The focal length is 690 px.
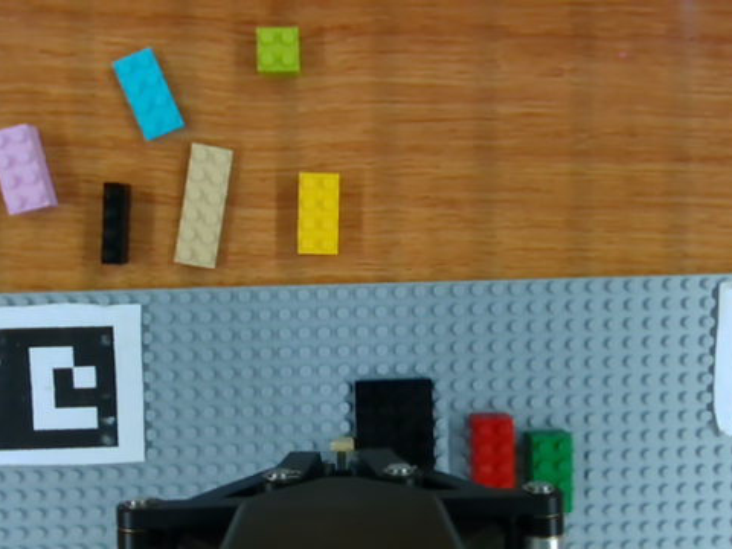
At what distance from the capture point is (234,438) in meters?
0.284

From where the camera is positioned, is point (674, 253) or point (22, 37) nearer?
point (22, 37)

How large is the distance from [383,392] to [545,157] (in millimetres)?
116

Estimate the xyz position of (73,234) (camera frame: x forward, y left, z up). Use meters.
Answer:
(0.275, 0.117, 0.016)

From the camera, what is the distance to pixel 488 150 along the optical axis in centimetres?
28.3

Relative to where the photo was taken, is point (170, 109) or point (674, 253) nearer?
point (170, 109)

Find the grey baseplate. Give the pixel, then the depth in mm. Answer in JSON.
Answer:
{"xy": [232, 380], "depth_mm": 282}

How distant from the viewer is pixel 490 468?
281 millimetres

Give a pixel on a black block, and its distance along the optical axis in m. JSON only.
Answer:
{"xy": [394, 423], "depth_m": 0.281}

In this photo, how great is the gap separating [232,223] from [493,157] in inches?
4.31

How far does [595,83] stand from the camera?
0.929 ft

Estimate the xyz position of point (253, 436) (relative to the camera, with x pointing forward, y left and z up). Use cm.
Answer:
(28.5, 4.7, -6.8)

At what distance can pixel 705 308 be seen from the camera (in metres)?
0.292

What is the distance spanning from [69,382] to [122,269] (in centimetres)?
5.1

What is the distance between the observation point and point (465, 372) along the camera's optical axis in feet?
0.946

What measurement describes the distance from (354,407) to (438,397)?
0.035m

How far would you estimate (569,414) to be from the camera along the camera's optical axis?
11.51 inches

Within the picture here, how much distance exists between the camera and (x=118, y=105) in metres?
0.272
